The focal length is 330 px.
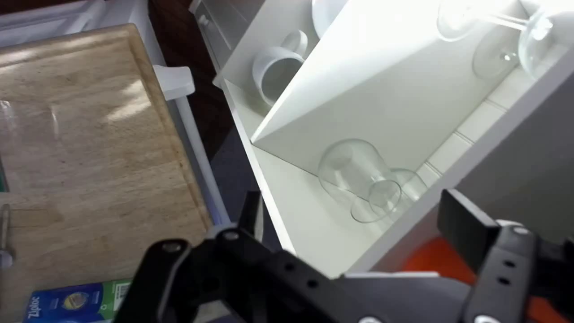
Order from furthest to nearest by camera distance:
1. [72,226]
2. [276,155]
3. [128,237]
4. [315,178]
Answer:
[128,237] > [72,226] > [315,178] > [276,155]

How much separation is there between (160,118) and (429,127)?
45.0cm

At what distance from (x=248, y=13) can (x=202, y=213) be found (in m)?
0.433

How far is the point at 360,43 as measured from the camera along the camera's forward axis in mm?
404

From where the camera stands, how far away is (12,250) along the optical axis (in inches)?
24.35

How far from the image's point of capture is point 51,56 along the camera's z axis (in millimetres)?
467

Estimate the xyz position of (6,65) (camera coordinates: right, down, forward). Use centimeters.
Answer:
(-39.1, -13.6, 45.6)

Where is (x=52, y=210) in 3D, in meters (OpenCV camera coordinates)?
(-0.430, 0.084, 0.598)

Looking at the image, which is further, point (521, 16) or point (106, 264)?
point (106, 264)

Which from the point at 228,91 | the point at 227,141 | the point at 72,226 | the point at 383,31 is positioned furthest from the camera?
the point at 227,141

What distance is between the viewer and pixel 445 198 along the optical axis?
0.153 metres

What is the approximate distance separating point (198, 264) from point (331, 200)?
35.8cm

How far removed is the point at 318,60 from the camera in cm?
40.1

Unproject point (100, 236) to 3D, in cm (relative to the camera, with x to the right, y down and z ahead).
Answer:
(-38.0, 14.6, 66.3)

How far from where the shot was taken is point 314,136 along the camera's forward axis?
0.455m

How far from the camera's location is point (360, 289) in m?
0.090

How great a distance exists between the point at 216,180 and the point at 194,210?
115.5 centimetres

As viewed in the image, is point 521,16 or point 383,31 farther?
point 521,16

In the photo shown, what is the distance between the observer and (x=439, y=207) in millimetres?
161

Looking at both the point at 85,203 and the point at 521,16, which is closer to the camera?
the point at 521,16

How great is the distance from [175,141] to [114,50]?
0.586 feet

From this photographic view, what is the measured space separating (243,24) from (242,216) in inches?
25.36

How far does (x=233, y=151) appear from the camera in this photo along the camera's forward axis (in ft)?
5.874
